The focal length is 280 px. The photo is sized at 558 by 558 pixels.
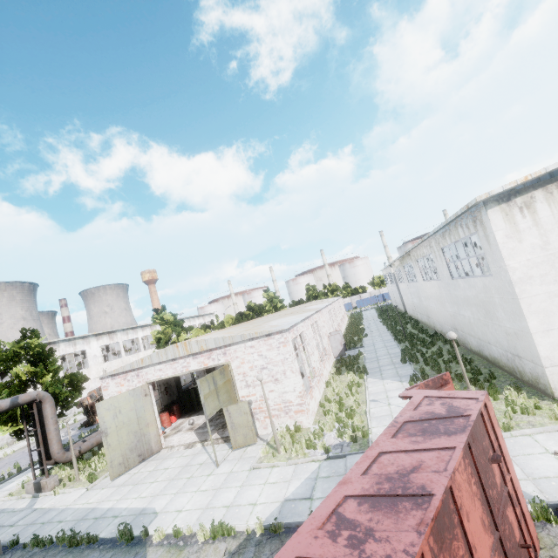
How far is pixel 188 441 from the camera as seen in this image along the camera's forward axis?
16.2 meters

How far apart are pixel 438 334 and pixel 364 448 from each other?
17.3m

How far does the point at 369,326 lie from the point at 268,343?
99.4ft

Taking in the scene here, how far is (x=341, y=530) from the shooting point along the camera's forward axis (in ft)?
11.6

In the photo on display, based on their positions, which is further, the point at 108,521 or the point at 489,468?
the point at 108,521

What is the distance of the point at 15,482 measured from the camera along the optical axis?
17.9 m

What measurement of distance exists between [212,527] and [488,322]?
14756 mm

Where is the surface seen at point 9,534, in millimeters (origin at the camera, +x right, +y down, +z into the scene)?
(-11500, 10869, 11891)

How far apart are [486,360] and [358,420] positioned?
9.02 metres

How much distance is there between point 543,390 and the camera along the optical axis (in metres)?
10.9

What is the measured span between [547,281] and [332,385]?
13.1m

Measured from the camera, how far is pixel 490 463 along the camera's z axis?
5168mm

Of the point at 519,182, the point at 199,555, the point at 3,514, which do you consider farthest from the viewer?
the point at 3,514

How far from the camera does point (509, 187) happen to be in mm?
10391

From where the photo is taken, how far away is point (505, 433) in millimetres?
9164

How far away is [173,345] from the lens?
1595 cm

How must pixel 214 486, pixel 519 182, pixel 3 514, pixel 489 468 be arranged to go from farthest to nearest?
1. pixel 3 514
2. pixel 214 486
3. pixel 519 182
4. pixel 489 468

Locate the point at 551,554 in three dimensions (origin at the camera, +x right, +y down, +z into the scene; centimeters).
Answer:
(536, 541, 549)

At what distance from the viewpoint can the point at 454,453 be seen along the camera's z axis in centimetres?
437

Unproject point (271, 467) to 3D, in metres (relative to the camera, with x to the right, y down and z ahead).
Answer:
(-0.30, 7.64, 11.30)

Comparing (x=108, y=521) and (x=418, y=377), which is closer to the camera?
(x=108, y=521)

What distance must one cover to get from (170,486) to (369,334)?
27941 mm
